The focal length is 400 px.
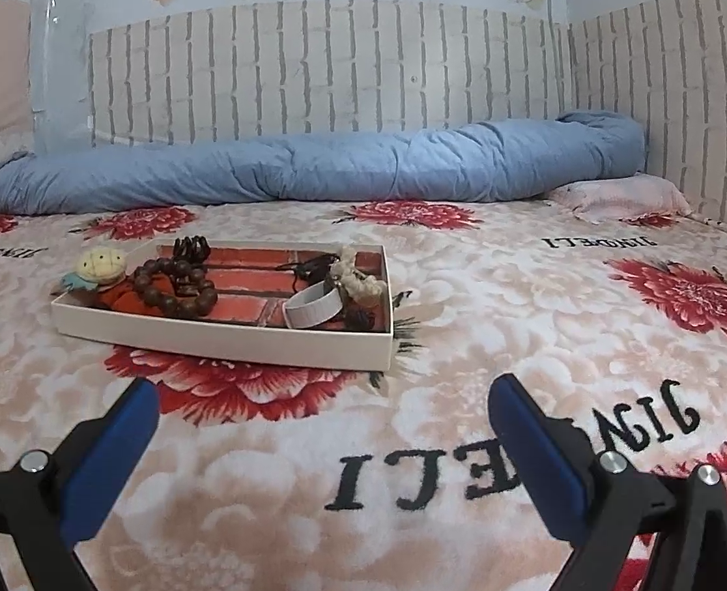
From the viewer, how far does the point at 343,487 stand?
0.210 meters

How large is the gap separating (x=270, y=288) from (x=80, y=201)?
75.9 cm

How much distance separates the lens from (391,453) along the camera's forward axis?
0.238 m

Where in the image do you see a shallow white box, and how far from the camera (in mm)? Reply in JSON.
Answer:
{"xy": [217, 337], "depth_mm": 310}

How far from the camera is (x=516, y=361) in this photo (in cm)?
32.1

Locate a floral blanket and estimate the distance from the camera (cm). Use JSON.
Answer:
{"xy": [516, 328], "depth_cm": 37.1}

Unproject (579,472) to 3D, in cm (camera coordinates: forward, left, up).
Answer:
(7.0, -4.6, -3.8)

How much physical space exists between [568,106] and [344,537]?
5.300ft

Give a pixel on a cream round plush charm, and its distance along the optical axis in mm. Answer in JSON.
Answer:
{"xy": [101, 266], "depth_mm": 341}

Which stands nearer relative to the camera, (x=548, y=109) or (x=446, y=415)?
(x=446, y=415)

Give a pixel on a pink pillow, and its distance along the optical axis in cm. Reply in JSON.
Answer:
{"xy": [627, 194], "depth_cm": 83.2}

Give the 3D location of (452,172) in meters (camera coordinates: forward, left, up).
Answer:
(0.908, -0.216, 0.287)

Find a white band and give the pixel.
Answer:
(314, 308)

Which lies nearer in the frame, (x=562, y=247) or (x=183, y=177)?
(x=562, y=247)

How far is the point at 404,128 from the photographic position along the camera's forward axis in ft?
4.220

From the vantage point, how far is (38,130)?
3.428 feet

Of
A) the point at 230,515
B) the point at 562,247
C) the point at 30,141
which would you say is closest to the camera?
the point at 230,515

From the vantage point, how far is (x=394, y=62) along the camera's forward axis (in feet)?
3.905

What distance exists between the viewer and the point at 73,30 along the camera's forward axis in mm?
953

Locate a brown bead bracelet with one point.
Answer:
[174,288]

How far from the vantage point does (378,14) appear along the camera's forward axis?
3.650 feet

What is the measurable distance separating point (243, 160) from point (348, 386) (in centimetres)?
74.8

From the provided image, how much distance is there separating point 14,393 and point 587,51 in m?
1.716
